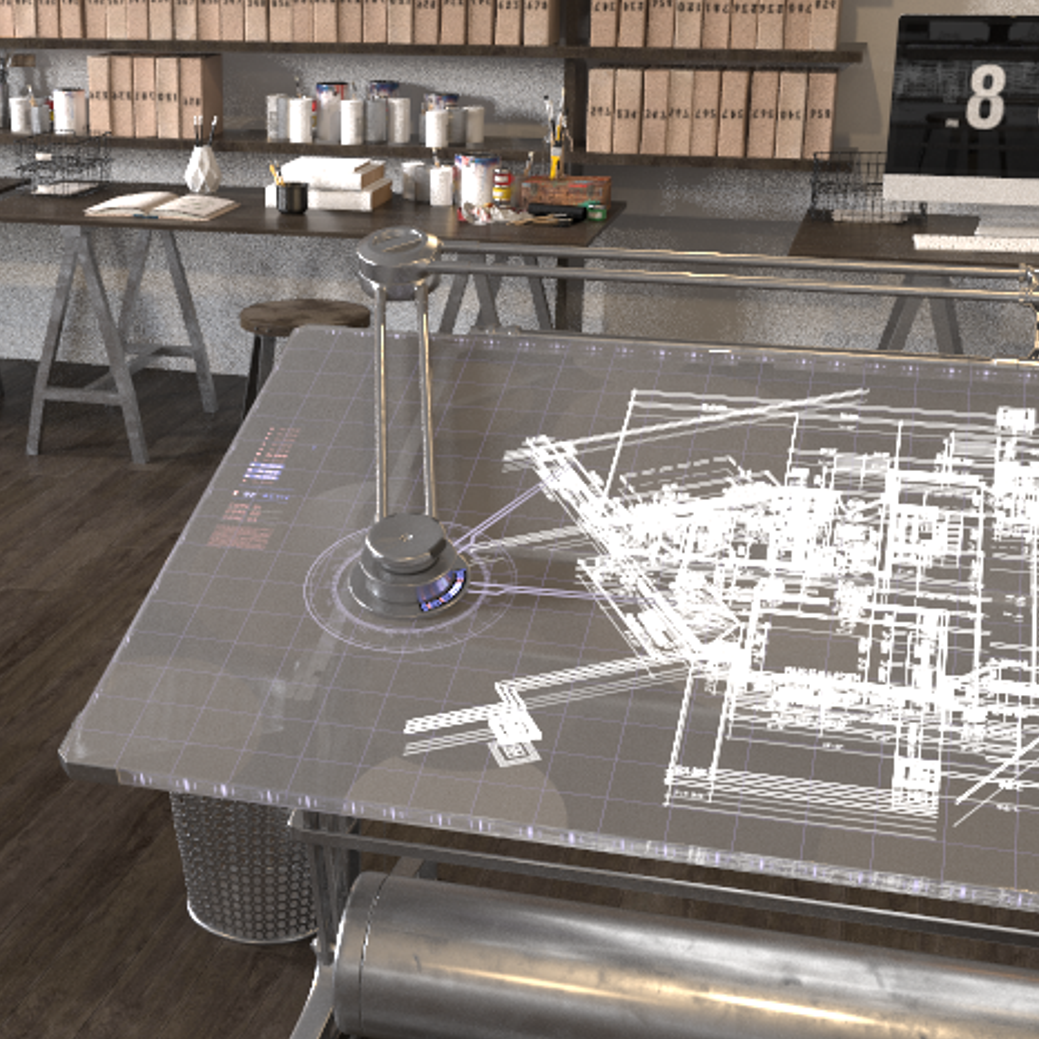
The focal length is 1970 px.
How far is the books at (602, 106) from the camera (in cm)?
533.5
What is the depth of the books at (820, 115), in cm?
516.6
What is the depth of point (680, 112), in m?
5.239
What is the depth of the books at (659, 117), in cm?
528.8
